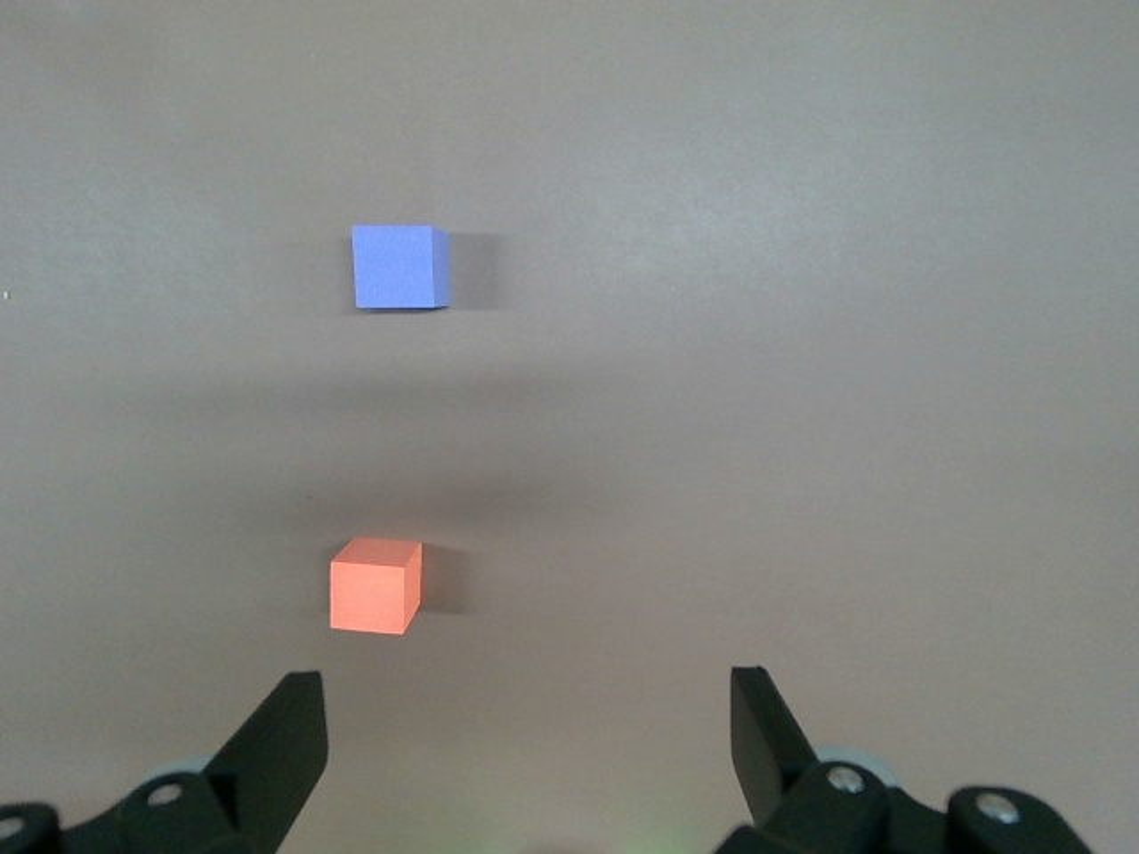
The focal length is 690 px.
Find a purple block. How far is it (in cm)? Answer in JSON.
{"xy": [394, 267], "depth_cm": 50.9}
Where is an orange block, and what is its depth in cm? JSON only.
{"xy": [376, 586], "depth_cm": 56.4}
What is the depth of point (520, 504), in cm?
60.9
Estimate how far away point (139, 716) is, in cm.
66.6
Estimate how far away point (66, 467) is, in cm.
61.4
